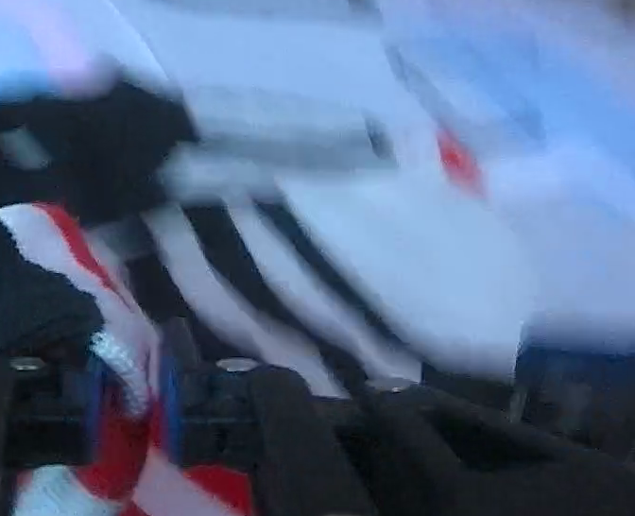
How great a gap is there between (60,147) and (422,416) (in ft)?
0.748

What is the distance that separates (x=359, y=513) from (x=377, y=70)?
1.414 ft

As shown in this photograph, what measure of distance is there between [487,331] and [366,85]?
21.0cm

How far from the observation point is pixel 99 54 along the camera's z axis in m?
0.356

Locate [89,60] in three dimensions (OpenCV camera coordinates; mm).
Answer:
(-120, -105, 349)

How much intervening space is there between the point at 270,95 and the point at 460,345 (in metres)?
0.181

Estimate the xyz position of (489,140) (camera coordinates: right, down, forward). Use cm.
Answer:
(11.6, -7.4, 45.4)

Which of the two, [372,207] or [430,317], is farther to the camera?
[372,207]

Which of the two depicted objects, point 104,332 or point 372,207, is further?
point 372,207

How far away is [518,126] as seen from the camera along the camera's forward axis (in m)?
0.487

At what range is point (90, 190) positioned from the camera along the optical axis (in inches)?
10.46

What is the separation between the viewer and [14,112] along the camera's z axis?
0.281m

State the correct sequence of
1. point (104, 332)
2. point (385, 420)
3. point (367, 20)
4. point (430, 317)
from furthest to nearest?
point (367, 20) → point (430, 317) → point (104, 332) → point (385, 420)

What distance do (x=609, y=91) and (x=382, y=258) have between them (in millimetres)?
444

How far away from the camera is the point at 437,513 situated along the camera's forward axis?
0.073 meters

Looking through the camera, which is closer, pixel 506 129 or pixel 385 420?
pixel 385 420

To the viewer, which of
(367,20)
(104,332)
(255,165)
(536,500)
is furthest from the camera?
(367,20)

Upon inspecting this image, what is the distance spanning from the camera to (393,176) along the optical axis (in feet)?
1.176

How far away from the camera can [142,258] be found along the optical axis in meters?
0.250

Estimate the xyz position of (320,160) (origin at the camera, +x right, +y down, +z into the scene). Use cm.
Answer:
(0.2, -4.8, 34.8)

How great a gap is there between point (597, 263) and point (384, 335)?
182mm

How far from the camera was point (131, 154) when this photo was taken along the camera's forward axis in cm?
29.1

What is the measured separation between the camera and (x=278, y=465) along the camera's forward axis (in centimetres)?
7.9
